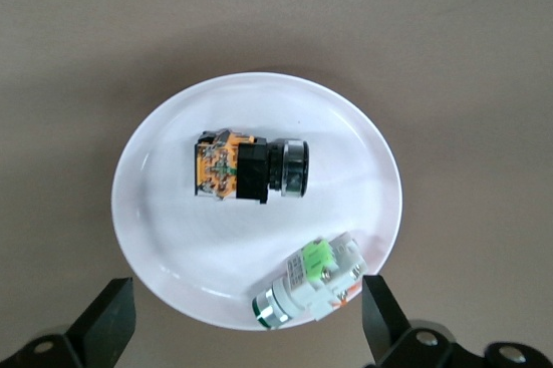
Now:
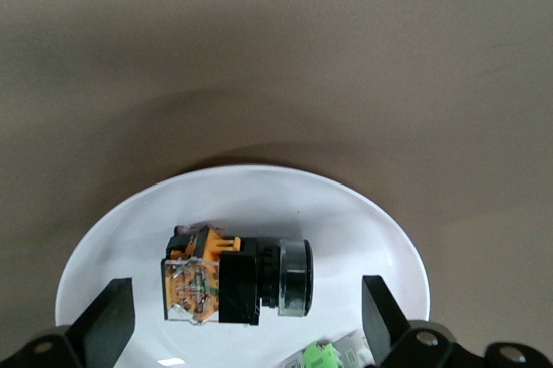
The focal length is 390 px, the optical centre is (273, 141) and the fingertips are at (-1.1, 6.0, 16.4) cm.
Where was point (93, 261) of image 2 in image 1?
[140, 159]
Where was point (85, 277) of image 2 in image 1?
[134, 173]
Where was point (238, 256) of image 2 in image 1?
[252, 145]
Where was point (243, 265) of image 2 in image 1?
[256, 151]
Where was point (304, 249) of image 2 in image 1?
[303, 147]
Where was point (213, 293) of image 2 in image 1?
[232, 173]
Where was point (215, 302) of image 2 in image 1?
[234, 181]
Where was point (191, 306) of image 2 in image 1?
[215, 184]
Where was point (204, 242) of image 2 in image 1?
[227, 138]
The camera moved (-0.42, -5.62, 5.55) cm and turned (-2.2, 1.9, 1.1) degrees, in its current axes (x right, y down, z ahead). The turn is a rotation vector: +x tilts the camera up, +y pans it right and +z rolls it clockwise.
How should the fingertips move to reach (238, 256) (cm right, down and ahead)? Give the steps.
In image 1: (252, 145)
Lens distortion: small
With the camera's turn undone = (252, 145) rotated by (2.2, -1.9, -1.1) degrees = (239, 131)
Disparity in y = 131 - 256 = -125 px
Pixels from centre = 131 - 141 = -10 px
Depth = (focal length · move down - pixels from centre · move ahead) / disparity = (390 · (-5.62) - (-10) · 5.55) / (-125) = (-2191.8 - (-55.5)) / (-125) = -2136.3 / (-125) = 17.1 cm
Right of the camera = (x - centre x) · depth / focal length = (238 - 273) · 17.1 / 390 = -1.5 cm
Down from the camera = (y - centre y) · depth / focal length = (256 - 141) · 17.1 / 390 = 5.0 cm
Offset = (right, down, depth) - fingertips = (-1.5, 5.0, 17.1) - (-1.1, 6.0, 16.4) = (-0.4, -1.0, 0.7) cm
If I closed now, would that point be between the fingertips? maybe
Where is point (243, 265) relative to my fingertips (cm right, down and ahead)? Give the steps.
In image 1: (256, 151)
Lens distortion: small
With the camera's turn undone = (256, 151) rotated by (2.2, -1.9, -1.1) degrees = (243, 136)
Disparity in y = 136 - 265 = -129 px
Pixels from centre = 136 - 141 = -5 px
Depth = (focal length · move down - pixels from centre · move ahead) / disparity = (390 · (-5.62) - (-5) · 5.55) / (-129) = (-2191.8 - (-27.75)) / (-129) = -2164.05 / (-129) = 16.8 cm
Right of the camera = (x - centre x) · depth / focal length = (243 - 273) · 16.8 / 390 = -1.3 cm
Down from the camera = (y - centre y) · depth / focal length = (265 - 141) · 16.8 / 390 = 5.3 cm
Offset = (right, down, depth) - fingertips = (-1.3, 5.3, 16.8) - (-1.1, 6.0, 16.4) = (-0.2, -0.7, 0.4) cm
If I closed now, would that point be between the fingertips? yes
